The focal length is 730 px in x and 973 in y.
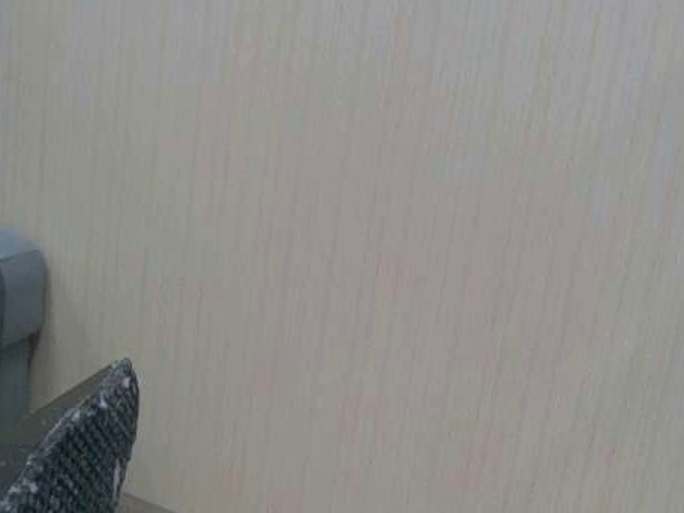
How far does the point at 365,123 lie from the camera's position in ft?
3.312

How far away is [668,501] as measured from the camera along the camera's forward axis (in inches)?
37.29

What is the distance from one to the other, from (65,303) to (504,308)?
683mm

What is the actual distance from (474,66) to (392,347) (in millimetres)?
305

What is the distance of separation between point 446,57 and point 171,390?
0.557 m

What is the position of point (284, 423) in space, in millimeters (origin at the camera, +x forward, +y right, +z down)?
(1091, -85, 190)

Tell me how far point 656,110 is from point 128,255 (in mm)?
760

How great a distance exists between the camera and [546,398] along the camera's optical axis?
0.979 metres

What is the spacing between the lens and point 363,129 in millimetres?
1011

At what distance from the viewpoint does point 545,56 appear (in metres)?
0.938

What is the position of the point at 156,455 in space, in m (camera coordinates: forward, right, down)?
(1.160, -0.293, 0.238)

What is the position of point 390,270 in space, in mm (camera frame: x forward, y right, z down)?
(1021, 70, 17)

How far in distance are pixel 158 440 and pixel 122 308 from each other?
0.541 ft

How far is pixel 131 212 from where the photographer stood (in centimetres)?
112.3

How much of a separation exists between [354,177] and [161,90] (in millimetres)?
301

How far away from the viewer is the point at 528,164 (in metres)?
0.956

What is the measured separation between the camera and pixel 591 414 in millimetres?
964

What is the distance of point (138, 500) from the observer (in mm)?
1166
